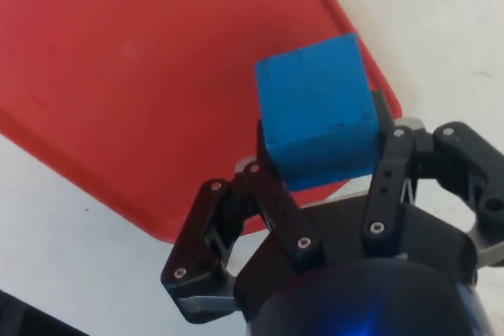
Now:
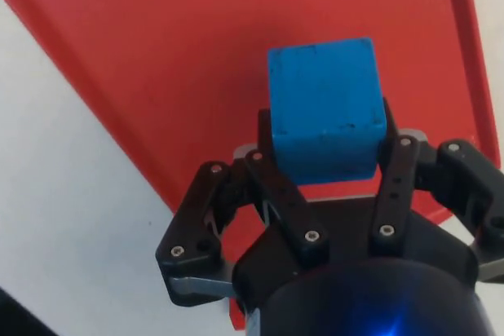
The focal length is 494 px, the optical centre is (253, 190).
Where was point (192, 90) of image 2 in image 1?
[70, 84]
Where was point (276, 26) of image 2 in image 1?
[123, 9]
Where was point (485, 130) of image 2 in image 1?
[374, 75]
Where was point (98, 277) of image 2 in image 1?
[59, 263]
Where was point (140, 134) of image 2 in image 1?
[39, 131]
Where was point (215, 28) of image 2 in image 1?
[66, 21]
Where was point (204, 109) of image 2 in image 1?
[88, 99]
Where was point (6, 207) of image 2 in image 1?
out of view
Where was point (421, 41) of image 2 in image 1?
out of view
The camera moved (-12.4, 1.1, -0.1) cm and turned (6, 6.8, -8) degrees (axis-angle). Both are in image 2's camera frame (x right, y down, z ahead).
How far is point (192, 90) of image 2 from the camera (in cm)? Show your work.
Same point in image 1: (70, 84)
Lens distortion: small
With the camera's turn undone = (70, 84) rotated by (-6, -6.8, 8) degrees = (18, 104)
Disparity in x = 18 - 192 = -174 px
Pixels from centre = 18 - 253 = -235 px
Depth = (focal length * move right - pixels from centre * move ahead) / disparity = (494 * (-12.4) - (-235) * (-0.1)) / (-174) = (-6125.6 - 23.5) / (-174) = -6149.1 / (-174) = 35.3 cm
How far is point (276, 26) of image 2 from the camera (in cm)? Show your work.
Same point in image 1: (123, 9)
Lens distortion: small
With the camera's turn undone = (123, 9) rotated by (-6, -6.8, 8) degrees = (87, 40)
Disparity in x = 87 - 276 = -189 px
Pixels from centre = 87 - 253 = -166 px
Depth = (focal length * move right - pixels from centre * move ahead) / disparity = (494 * (-12.4) - (-166) * (-0.1)) / (-189) = (-6125.6 - 16.6) / (-189) = -6142.2 / (-189) = 32.5 cm
